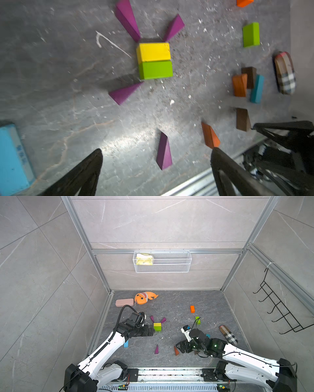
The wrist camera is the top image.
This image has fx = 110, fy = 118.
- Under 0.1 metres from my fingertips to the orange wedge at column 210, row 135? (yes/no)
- No.
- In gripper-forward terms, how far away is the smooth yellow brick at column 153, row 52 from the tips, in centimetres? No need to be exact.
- I'd say 15 centimetres.
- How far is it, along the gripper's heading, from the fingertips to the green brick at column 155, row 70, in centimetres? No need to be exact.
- About 14 centimetres along the axis.
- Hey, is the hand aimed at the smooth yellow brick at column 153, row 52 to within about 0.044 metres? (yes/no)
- No.
